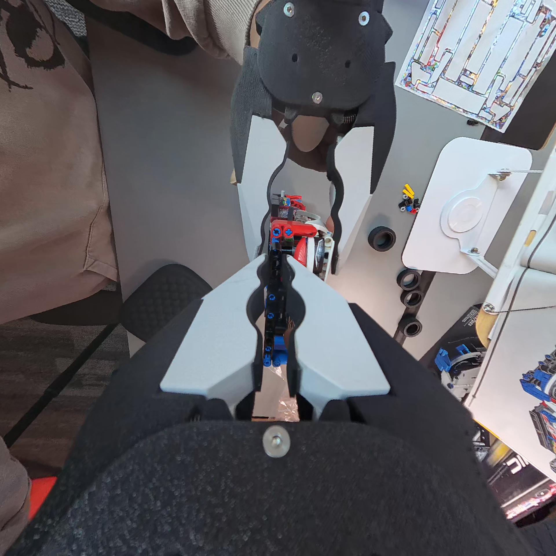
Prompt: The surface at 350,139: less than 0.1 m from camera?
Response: no

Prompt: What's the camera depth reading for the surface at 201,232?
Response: approximately 0.408 m

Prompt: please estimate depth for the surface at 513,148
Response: approximately 0.381 m

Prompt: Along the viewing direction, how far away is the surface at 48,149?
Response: approximately 0.273 m

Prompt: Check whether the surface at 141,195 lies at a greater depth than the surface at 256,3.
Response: yes

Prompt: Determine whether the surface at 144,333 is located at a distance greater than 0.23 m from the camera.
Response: yes

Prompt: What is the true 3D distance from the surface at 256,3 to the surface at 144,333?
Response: approximately 0.495 m

